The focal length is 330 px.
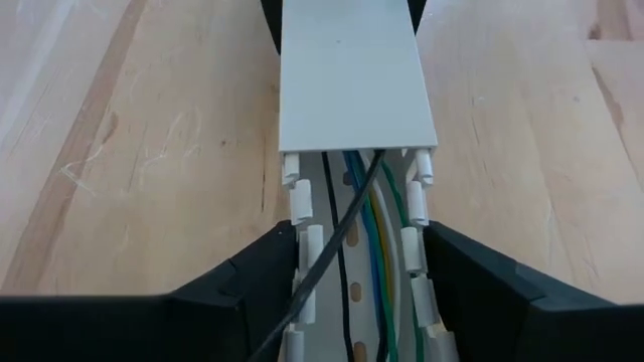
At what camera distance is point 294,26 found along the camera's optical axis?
0.397ft

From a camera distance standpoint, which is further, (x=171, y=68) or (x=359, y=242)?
(x=171, y=68)

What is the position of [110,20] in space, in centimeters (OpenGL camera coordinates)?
(-12.4, 9.5, -18.7)

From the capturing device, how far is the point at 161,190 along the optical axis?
14.6 cm

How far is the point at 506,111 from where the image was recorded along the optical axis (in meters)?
0.165

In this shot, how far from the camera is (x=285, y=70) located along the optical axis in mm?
112

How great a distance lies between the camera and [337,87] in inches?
4.32

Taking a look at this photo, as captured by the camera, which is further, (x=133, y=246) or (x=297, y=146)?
(x=133, y=246)

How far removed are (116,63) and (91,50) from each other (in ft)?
0.062

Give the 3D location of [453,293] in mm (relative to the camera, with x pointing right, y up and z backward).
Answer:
(30, -26, -76)

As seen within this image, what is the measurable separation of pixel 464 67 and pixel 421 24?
3.8 centimetres

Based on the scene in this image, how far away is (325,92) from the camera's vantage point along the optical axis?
0.109m

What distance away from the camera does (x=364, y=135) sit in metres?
0.102

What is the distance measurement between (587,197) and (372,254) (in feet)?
0.341

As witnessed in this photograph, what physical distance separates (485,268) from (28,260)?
0.169 metres

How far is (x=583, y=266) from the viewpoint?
0.135 metres

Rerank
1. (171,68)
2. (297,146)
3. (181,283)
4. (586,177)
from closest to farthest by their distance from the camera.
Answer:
(297,146) < (181,283) < (586,177) < (171,68)
